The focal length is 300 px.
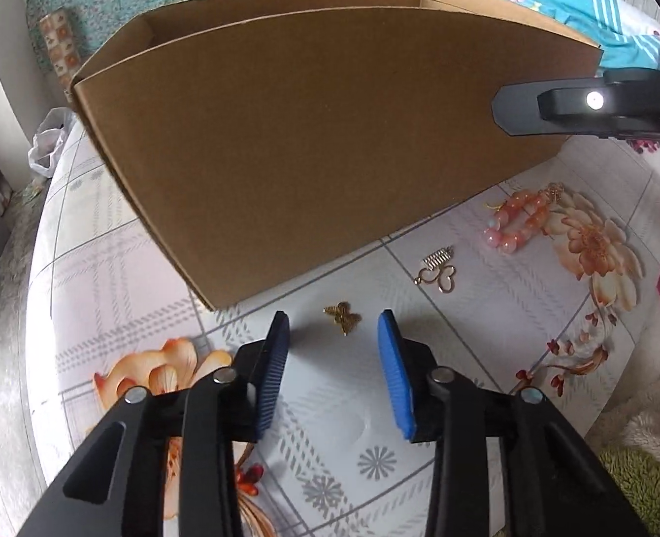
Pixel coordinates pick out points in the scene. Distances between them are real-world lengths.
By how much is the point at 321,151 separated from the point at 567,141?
0.922 ft

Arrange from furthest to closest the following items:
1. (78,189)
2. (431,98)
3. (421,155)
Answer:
(78,189)
(421,155)
(431,98)

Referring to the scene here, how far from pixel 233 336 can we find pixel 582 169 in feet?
0.999

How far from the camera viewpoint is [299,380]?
0.120 meters

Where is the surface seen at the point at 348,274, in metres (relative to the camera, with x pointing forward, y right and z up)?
(0.146, 0.009, -0.003)

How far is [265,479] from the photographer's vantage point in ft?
0.316

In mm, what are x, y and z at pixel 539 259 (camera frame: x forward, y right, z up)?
(148, 124, 3)

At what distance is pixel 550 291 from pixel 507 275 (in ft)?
0.100

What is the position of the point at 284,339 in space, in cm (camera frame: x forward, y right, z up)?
(11.4, -1.7, -2.7)

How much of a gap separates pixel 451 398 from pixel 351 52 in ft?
0.305

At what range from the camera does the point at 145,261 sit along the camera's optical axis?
15.0cm

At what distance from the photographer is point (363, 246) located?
0.502ft

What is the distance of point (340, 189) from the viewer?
0.356 ft

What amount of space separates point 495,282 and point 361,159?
9.8 centimetres

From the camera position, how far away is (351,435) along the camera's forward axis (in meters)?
0.107

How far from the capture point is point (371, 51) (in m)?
0.065

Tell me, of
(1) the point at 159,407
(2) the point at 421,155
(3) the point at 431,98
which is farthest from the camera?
(2) the point at 421,155

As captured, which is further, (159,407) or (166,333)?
(166,333)

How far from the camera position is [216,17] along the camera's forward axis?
0.177 meters

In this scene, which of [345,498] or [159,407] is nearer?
[159,407]

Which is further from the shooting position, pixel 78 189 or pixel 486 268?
pixel 78 189

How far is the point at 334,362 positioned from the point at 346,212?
0.206 ft

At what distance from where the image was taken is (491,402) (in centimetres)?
7.0
